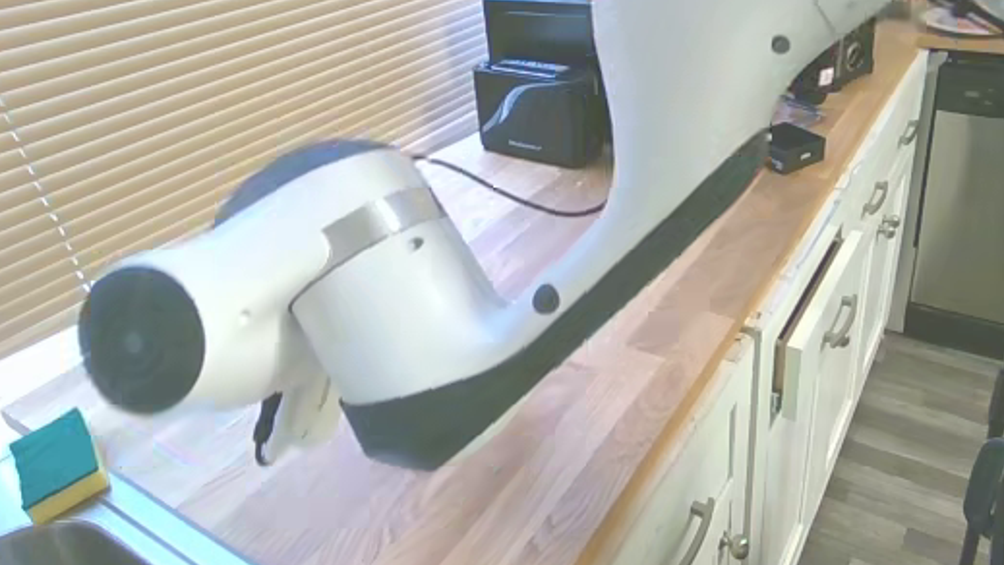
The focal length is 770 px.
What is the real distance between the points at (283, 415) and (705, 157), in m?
0.359
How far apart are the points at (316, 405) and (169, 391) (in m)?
0.211
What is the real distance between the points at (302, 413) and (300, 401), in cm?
0.9
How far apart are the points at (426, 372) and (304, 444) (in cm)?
23.1
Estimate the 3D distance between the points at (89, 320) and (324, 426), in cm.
24.2
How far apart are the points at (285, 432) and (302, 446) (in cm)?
2.8
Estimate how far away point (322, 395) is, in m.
0.549
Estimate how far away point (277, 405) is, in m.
0.505
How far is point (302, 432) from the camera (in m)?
0.526
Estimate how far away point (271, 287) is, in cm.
36.1
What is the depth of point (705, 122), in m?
0.316
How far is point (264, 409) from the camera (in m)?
0.499
